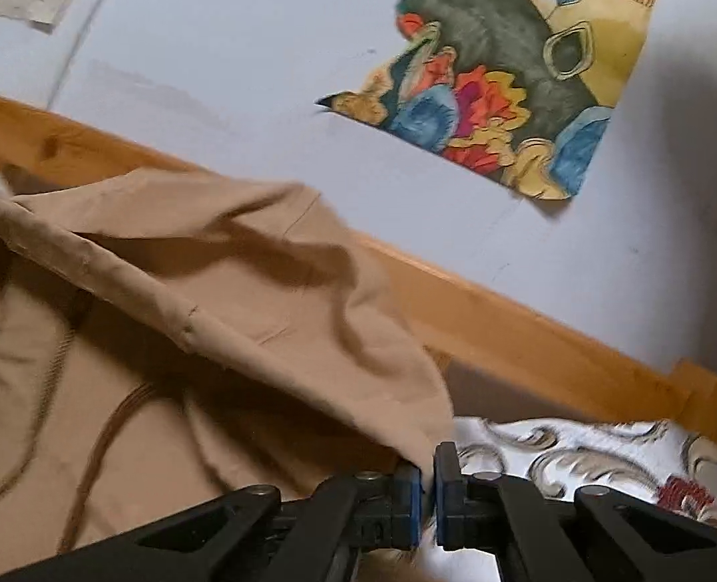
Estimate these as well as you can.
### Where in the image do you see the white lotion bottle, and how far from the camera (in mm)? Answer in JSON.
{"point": null, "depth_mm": null}

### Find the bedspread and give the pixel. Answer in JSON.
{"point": [588, 462]}

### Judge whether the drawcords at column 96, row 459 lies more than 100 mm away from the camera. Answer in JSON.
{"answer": true}

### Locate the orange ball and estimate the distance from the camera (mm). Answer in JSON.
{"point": null, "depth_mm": null}

